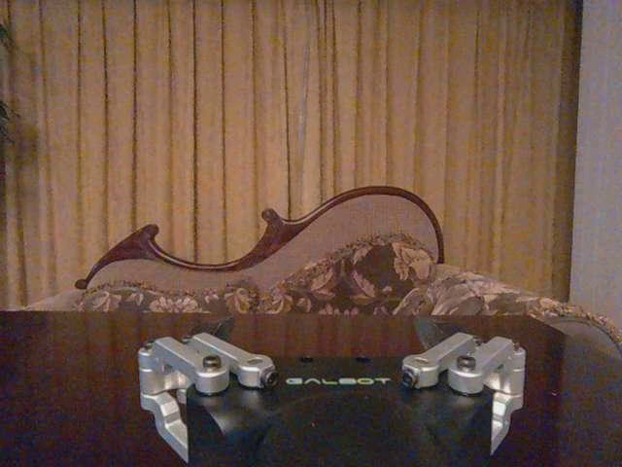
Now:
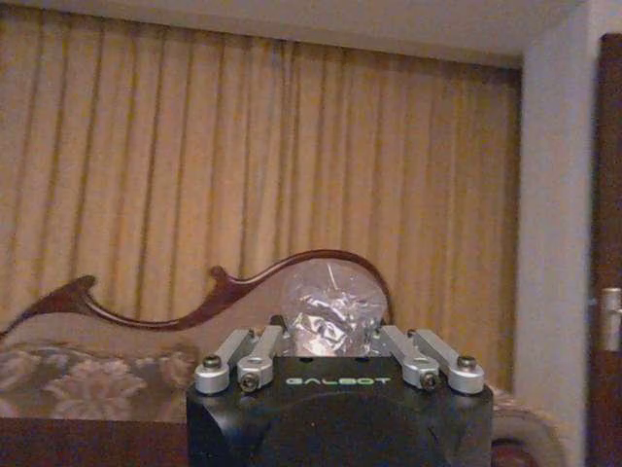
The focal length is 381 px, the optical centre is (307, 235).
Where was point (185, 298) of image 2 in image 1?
[240, 240]
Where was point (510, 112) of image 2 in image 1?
[567, 25]
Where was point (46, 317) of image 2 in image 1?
[119, 264]
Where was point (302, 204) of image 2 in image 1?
[345, 145]
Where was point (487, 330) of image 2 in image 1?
[540, 261]
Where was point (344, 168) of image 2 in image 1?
[385, 105]
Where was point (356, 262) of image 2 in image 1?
[403, 196]
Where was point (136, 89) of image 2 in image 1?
[173, 42]
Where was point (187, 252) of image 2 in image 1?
[236, 200]
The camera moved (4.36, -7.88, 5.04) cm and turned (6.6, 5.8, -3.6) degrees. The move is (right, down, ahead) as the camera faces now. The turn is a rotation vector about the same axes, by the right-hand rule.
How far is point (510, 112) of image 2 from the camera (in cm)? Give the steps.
Same point in image 1: (567, 25)
Lens distortion: small
Without the rotation = (567, 25) rotated by (-6.6, -5.8, 3.6) degrees = (513, 103)
Parallax in y = 103 − 112 = -9 px, too small to triangulate
Depth by eye ≈ 245.4 cm
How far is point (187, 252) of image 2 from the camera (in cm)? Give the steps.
Same point in image 1: (236, 200)
Lens distortion: small
Without the rotation = (236, 200) rotated by (-6.6, -5.8, 3.6) degrees = (197, 238)
Parallax in y = 238 − 252 = -14 px
Pixels from centre = 238 − 235 = 3 px
Depth = (focal length × move down − pixels from centre × move ahead) ÷ parallax = (381 × (-7.88) − 3 × 5.04) ÷ (-14) = (-3002.28 − 15.12) ÷ (-14) = -3017.4 ÷ (-14) = 215.5 cm
